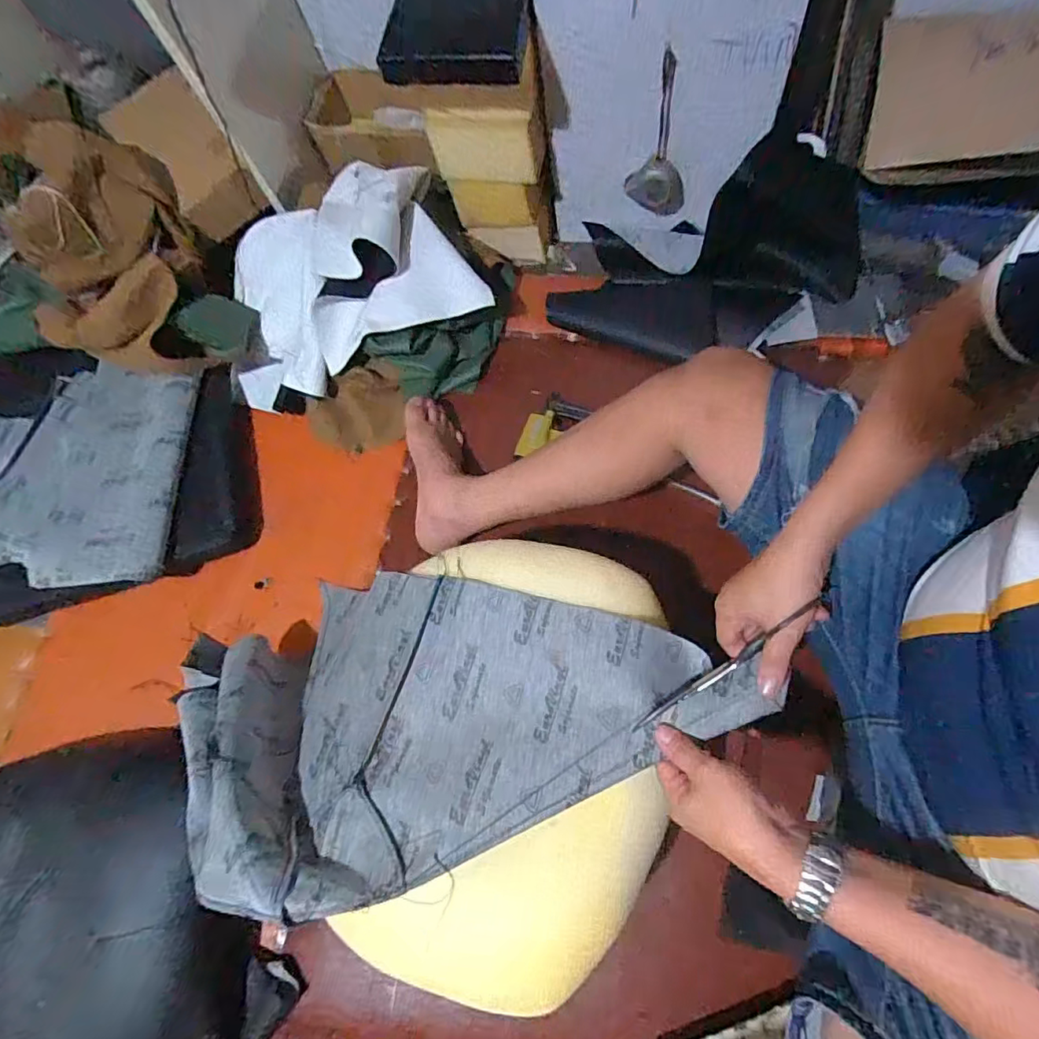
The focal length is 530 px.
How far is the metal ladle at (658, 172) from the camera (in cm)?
77.2
